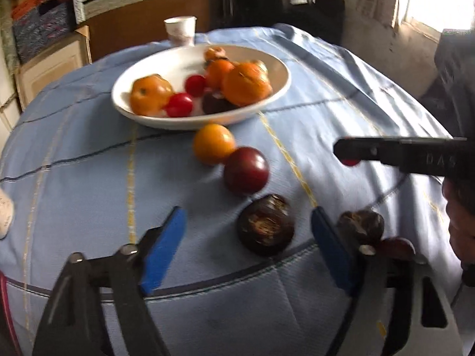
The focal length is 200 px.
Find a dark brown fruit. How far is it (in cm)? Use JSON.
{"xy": [266, 224], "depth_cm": 13.3}
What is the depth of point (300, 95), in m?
0.292
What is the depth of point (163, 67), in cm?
31.2
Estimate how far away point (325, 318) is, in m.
0.098
